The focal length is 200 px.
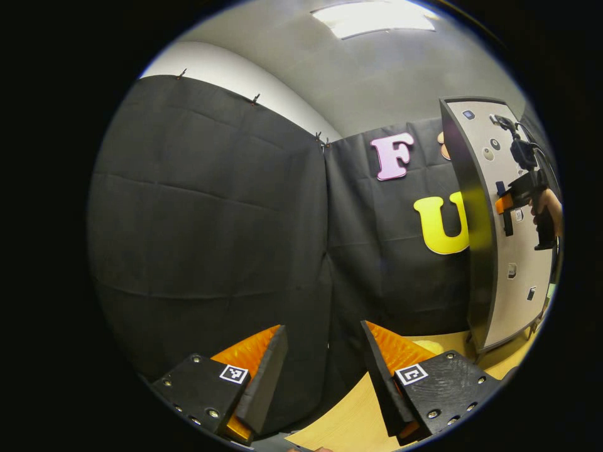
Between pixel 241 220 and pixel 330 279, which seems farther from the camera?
pixel 330 279

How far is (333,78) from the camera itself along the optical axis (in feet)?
5.517

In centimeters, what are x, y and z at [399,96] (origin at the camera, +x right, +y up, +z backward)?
(116.4, 186.9, -176.1)

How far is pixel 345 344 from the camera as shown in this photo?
36.24 inches

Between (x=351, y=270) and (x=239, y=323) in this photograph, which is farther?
(x=351, y=270)

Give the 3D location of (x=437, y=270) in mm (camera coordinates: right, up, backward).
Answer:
(575, -219, -690)

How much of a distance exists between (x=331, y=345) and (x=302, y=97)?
9.651 feet

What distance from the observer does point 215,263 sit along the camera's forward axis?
716 millimetres

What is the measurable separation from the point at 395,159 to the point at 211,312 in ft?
4.020

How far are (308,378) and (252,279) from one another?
0.711 meters

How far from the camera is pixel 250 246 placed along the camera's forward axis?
849 millimetres

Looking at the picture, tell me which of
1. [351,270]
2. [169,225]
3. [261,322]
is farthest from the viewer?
[351,270]

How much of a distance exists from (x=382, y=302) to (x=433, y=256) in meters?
0.349

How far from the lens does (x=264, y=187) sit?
3.192 feet

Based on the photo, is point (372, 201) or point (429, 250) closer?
point (429, 250)

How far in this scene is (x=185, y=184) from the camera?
67.6cm

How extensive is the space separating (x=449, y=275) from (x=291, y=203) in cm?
88.7

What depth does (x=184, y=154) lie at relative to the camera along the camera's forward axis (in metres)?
0.678

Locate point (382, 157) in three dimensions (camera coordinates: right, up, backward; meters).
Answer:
(0.462, 0.454, -1.029)

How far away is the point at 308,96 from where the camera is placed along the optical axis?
2.108 meters

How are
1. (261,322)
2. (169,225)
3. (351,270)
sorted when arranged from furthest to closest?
(351,270) → (261,322) → (169,225)

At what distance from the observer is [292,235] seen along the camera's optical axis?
3.371 ft

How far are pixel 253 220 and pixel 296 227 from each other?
0.849 ft
